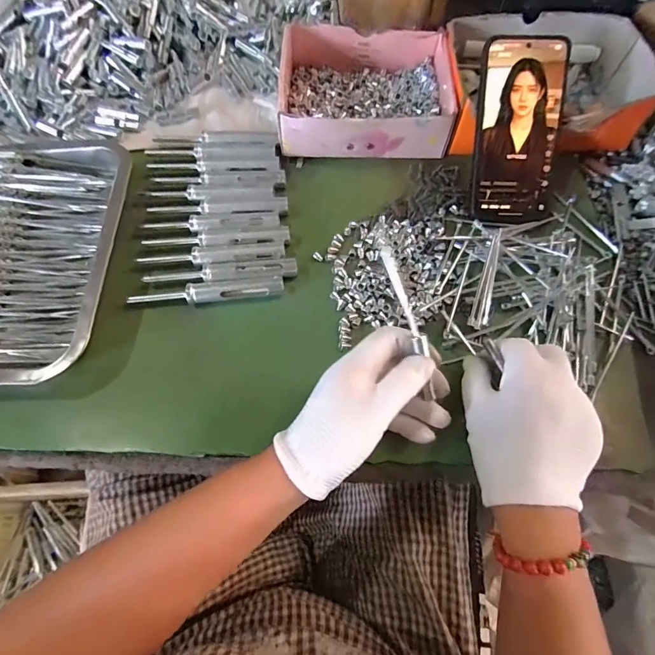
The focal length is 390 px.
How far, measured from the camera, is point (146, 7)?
47.2 centimetres

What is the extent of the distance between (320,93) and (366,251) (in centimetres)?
20.5

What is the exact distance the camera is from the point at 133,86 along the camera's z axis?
0.465 metres

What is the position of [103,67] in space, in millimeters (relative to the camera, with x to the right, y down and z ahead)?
(-262, -305, 459)

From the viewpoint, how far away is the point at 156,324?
35.8 cm

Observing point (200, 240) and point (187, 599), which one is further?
point (200, 240)

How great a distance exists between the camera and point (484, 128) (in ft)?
1.198

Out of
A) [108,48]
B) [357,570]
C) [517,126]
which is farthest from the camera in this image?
[108,48]

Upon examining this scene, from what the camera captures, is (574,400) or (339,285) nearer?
(574,400)

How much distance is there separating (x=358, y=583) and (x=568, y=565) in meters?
0.235

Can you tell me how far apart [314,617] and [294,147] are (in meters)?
0.452

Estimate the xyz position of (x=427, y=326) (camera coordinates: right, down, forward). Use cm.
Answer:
(8.9, -0.1, 35.0)

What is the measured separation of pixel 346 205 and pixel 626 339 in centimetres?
27.9

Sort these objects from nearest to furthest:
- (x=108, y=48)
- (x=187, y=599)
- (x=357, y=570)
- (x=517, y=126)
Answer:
(x=187, y=599) < (x=517, y=126) < (x=357, y=570) < (x=108, y=48)

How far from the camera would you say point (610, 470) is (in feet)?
1.003

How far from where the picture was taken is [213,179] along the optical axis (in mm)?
408

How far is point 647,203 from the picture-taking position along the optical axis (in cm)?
38.4

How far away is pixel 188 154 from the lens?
428 millimetres

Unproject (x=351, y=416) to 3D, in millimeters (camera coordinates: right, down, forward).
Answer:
(16, 58, 253)

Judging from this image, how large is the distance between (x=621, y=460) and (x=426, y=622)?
0.226 metres

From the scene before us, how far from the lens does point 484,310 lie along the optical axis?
0.344 meters

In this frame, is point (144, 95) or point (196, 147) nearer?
point (196, 147)

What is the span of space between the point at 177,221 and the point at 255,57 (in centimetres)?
25.1
